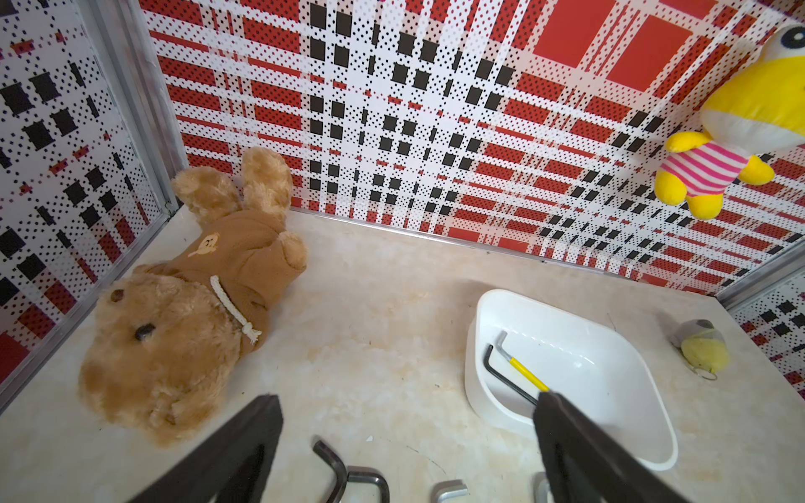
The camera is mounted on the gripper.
L/R of the brown teddy bear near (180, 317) w.r.t. gripper: Left.
the brown teddy bear forward separation from the fingertips along the approach axis: 13cm.
